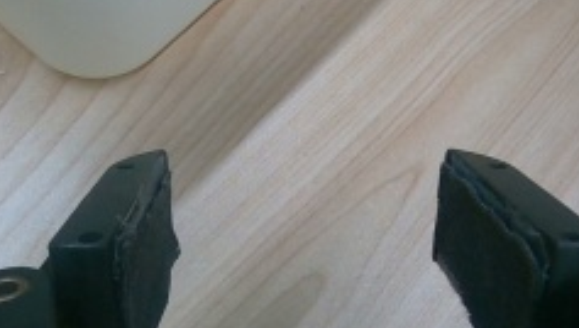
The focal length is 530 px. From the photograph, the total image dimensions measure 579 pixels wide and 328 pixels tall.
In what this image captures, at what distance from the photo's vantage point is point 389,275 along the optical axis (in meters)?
0.162

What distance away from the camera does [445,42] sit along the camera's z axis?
197 millimetres

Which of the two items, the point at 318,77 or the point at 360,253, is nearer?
the point at 360,253

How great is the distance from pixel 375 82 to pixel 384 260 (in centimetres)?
6.3

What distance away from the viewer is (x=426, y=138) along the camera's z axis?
0.181m

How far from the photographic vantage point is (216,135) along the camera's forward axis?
6.80 inches

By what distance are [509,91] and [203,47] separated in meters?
0.108

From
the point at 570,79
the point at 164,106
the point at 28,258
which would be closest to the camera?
the point at 28,258

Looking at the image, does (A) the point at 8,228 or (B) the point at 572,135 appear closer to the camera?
(A) the point at 8,228

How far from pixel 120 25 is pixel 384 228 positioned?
9.9 cm

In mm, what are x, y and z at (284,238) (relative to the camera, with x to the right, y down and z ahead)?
(-2, 23, 162)

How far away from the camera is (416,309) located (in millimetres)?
159

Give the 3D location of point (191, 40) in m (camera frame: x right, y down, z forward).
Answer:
(-0.034, -0.043, 0.185)

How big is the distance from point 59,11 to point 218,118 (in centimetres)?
5.8

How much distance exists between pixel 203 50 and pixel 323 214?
0.230ft

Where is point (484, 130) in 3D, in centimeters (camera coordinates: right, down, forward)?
(6.7, -1.1, 18.5)

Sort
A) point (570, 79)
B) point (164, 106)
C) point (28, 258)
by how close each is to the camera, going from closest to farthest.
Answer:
point (28, 258) < point (164, 106) < point (570, 79)

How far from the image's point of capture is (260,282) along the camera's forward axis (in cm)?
15.6

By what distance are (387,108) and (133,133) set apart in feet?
0.279

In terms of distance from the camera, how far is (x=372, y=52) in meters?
0.192

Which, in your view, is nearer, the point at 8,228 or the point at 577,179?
the point at 8,228

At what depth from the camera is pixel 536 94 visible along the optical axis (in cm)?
19.3

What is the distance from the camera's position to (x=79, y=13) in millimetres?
138
